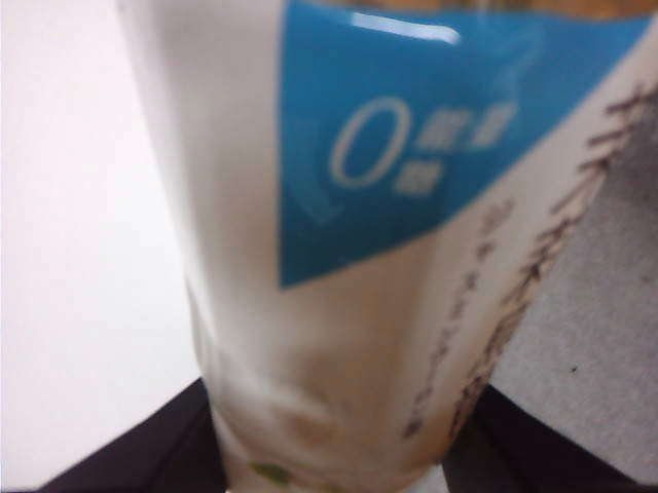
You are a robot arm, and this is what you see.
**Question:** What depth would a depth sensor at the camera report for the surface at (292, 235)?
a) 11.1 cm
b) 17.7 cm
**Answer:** b)

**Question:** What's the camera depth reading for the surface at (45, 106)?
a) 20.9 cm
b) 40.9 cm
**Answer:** b)

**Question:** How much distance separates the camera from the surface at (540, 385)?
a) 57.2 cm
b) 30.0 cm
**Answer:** b)

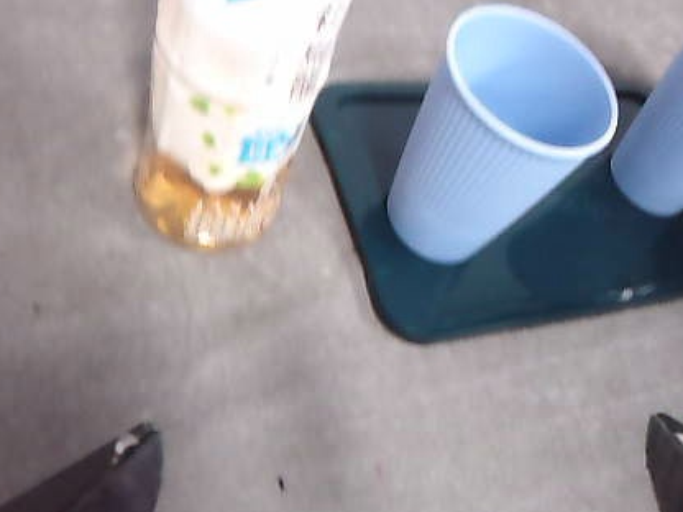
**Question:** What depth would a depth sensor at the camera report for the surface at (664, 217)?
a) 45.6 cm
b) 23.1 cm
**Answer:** a)

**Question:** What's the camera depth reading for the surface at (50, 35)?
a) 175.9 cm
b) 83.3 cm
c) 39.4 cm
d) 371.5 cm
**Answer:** c)

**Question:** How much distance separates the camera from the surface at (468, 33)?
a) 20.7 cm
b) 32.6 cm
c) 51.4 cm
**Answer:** b)

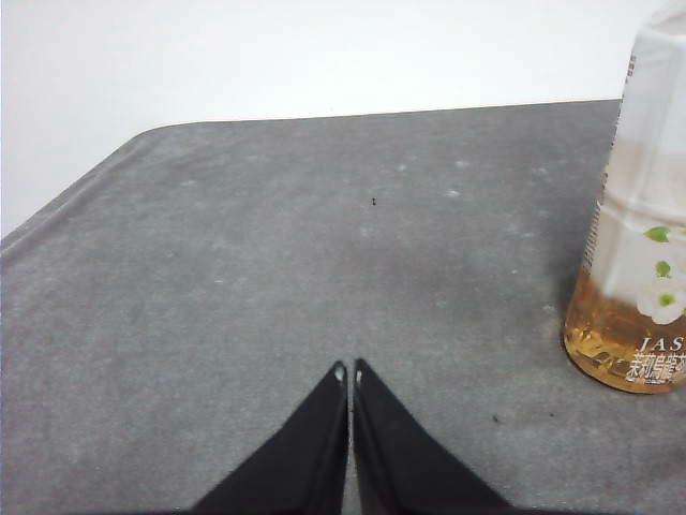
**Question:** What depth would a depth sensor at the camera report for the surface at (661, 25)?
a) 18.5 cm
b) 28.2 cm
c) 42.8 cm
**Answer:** a)

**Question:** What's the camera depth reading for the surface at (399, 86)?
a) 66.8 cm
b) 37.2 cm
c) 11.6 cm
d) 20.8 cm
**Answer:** a)

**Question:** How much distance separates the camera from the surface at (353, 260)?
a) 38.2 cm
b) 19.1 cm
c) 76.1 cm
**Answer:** a)

